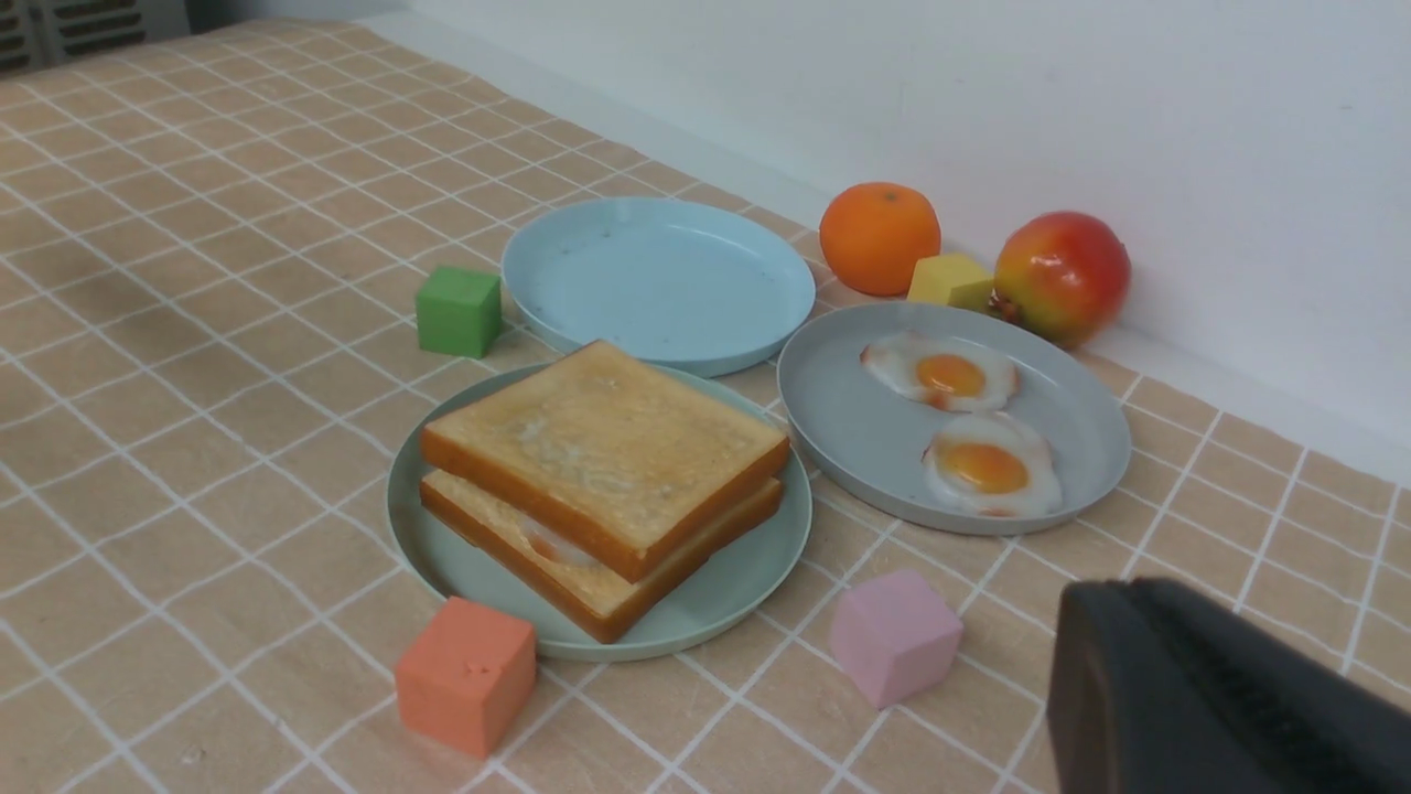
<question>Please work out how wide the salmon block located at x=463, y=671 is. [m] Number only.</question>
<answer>0.05</answer>
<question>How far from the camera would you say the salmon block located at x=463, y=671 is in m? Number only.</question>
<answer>0.34</answer>
